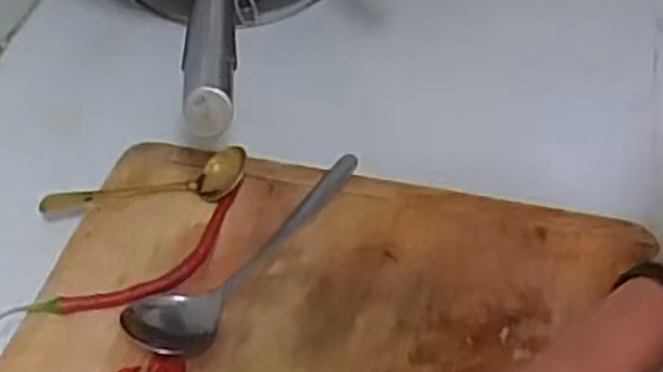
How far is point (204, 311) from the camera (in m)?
0.55
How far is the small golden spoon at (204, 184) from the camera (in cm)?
59.9
